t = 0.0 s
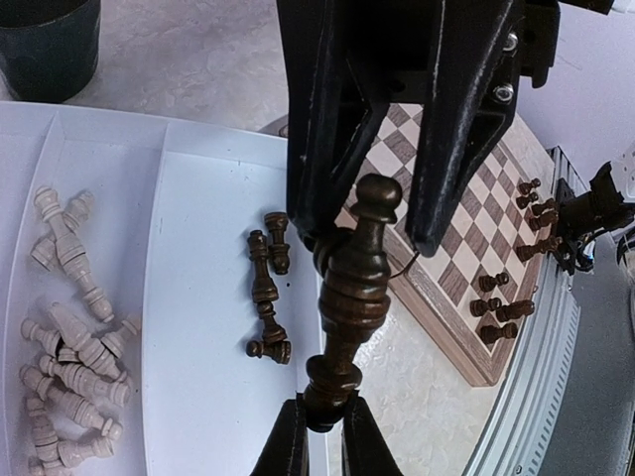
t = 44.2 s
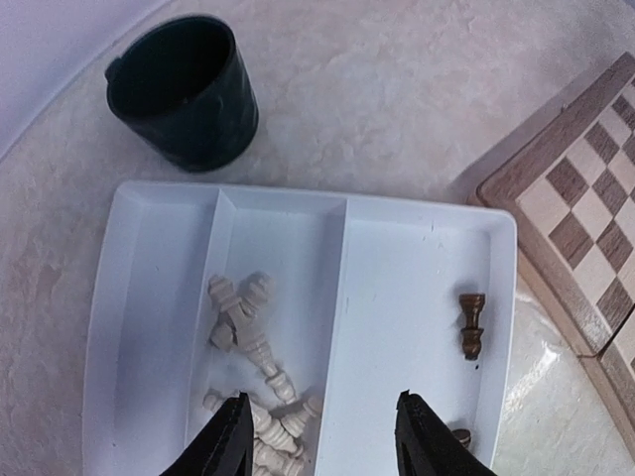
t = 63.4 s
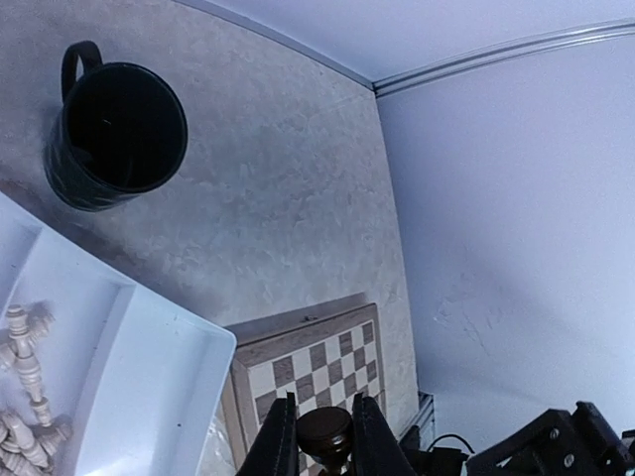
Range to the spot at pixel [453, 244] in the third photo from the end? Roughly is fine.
Around 30 cm.
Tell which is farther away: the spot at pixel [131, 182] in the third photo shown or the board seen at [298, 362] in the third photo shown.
The board seen at [298, 362] in the third photo shown, I'd say.
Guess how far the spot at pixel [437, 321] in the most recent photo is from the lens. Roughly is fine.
Its depth is about 74 cm.
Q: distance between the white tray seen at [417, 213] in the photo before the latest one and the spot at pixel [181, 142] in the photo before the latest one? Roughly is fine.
Close to 15 cm.
